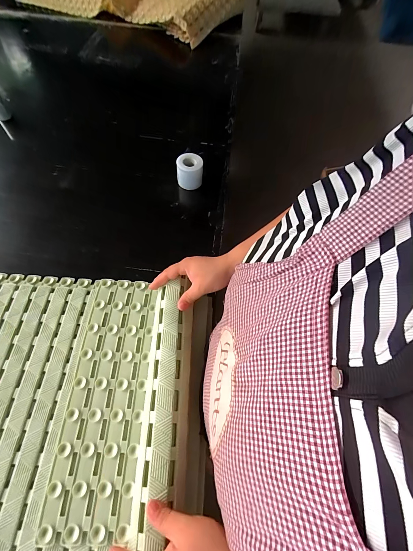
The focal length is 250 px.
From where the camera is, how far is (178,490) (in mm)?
333

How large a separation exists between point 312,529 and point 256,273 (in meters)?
0.199

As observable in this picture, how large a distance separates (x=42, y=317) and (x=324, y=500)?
515 millimetres

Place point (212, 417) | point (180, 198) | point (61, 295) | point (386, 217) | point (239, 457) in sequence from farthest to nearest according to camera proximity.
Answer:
1. point (180, 198)
2. point (61, 295)
3. point (212, 417)
4. point (239, 457)
5. point (386, 217)

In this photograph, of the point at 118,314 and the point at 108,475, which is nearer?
the point at 108,475

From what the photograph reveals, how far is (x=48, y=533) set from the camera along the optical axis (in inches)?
13.47

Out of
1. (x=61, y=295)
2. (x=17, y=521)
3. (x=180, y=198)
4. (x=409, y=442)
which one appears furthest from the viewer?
(x=180, y=198)

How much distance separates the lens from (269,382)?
8.13 inches

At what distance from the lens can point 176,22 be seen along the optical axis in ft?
3.965

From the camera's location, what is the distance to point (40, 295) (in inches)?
20.00

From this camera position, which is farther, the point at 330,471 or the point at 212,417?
the point at 212,417

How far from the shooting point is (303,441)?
0.172 metres

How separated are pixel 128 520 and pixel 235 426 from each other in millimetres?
281

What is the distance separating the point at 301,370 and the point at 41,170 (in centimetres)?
81.3

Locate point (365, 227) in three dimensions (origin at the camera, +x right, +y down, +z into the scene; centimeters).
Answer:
(12.3, -3.7, 19.4)

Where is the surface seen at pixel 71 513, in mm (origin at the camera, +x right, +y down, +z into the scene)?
(-189, 333, 352)

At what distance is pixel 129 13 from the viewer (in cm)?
130.2

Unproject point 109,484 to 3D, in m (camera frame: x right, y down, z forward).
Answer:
(-0.143, 0.306, 0.368)

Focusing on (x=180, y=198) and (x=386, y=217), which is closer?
(x=386, y=217)

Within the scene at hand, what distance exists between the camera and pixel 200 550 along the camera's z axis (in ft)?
0.886

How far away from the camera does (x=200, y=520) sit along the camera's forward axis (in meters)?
0.295

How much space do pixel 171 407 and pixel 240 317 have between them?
7.78 inches

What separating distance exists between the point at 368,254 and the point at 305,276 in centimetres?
5.0
